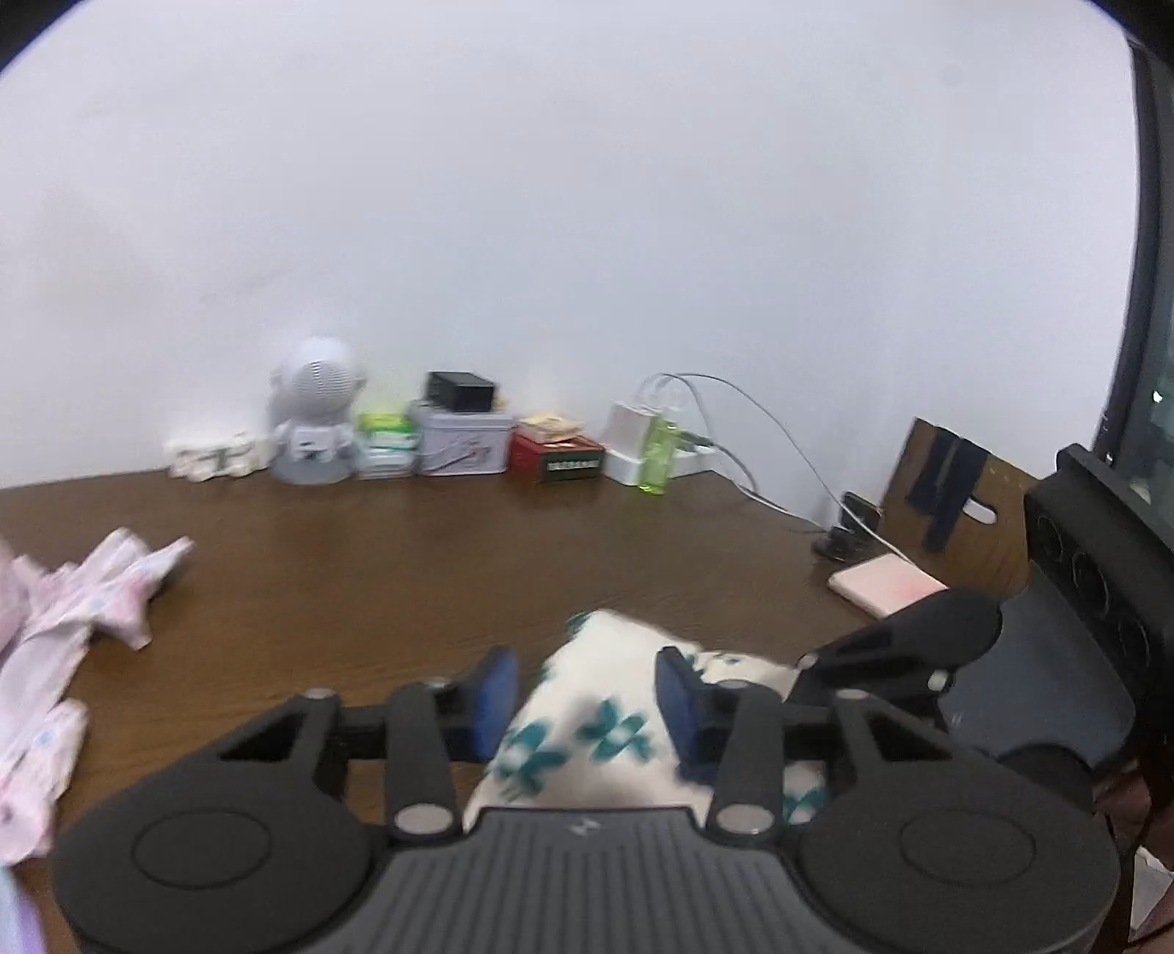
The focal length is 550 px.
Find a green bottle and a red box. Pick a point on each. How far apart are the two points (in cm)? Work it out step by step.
Green bottle: pixel (662, 439), depth ≈ 61.8 cm
Red box: pixel (577, 459), depth ≈ 60.2 cm
Difference across the image ≈ 9.9 cm
Depth difference = 61.8 − 60.2 = 1.6 cm
Distance = √(difference across the image² + depth difference²) = √(9.9² + 1.6²) = 10.0 cm
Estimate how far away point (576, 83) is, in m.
0.476
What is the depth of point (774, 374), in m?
0.900
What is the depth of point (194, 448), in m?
0.398
